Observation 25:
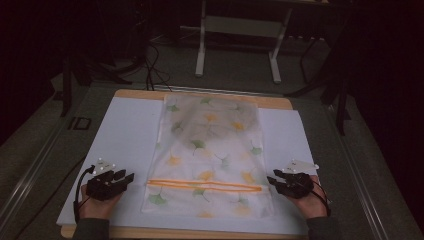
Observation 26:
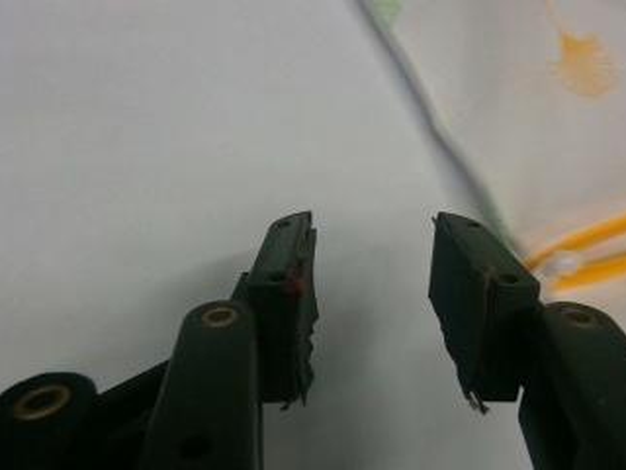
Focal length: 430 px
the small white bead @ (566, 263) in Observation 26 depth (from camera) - 13.9 centimetres.
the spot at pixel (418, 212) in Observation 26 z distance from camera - 14.9 centimetres.
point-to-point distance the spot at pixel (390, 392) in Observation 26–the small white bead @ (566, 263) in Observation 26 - 7.6 centimetres.
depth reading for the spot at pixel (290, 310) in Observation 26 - 7.6 centimetres.
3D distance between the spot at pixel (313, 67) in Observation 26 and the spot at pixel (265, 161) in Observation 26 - 5.3 centimetres.
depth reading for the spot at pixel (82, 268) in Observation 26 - 13.0 centimetres.
